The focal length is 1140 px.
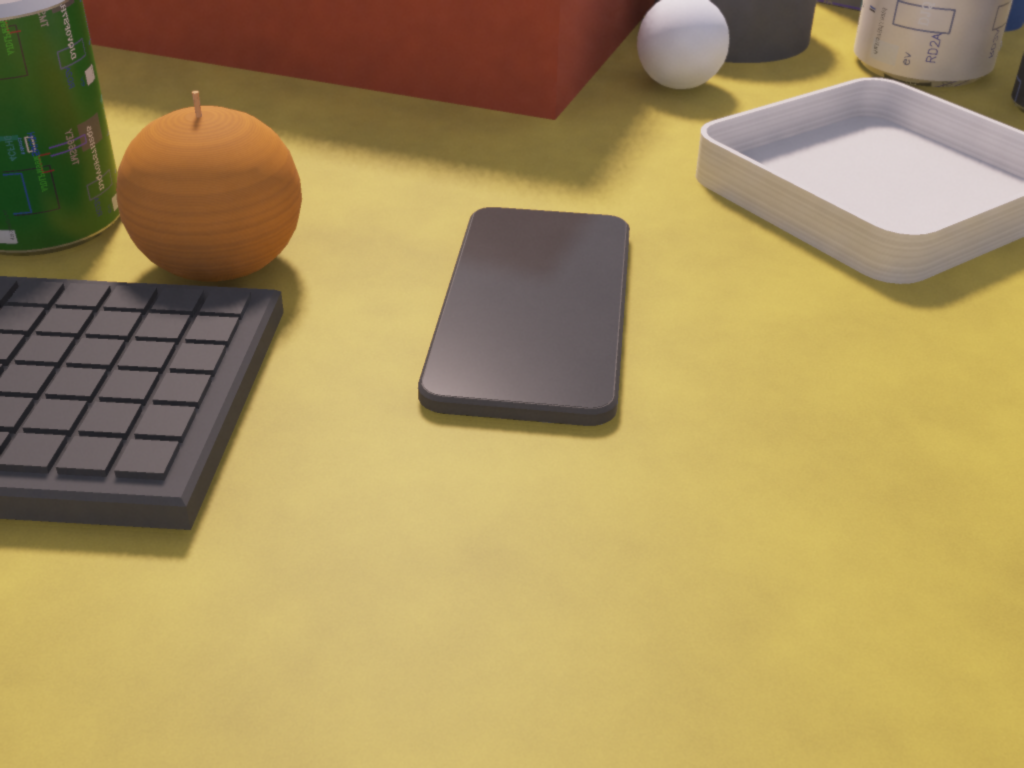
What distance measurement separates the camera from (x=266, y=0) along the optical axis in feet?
2.167

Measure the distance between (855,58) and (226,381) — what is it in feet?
1.633

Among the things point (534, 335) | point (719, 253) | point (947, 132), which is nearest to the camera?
point (534, 335)

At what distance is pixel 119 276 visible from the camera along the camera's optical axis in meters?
0.493

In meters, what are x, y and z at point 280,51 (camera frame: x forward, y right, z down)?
(0.676, -0.138, -0.198)

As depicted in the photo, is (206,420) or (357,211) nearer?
(206,420)

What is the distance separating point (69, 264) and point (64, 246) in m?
0.011

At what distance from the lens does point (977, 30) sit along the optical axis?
0.665 meters

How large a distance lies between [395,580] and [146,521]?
0.273 ft

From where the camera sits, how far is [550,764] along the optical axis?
0.297 metres

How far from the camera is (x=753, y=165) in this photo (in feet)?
1.772

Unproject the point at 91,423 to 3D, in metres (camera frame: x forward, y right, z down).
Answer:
(0.382, -0.141, 0.013)

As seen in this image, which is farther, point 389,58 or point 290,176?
point 389,58

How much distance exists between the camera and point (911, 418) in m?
0.421

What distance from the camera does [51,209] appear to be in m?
0.493

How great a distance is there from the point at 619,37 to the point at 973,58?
215 millimetres

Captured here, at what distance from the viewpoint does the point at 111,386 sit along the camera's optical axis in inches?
15.72
